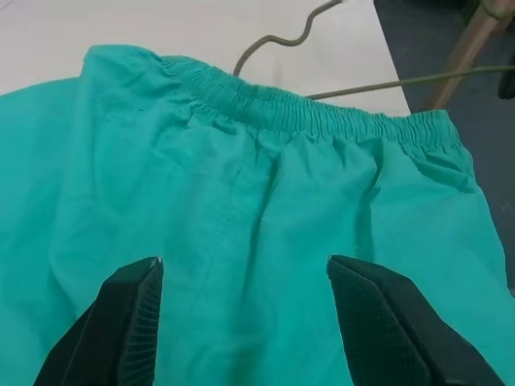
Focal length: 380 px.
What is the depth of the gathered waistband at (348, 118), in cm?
25.0
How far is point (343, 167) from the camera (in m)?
0.22
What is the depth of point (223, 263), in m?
0.17
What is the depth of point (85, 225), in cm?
17.9
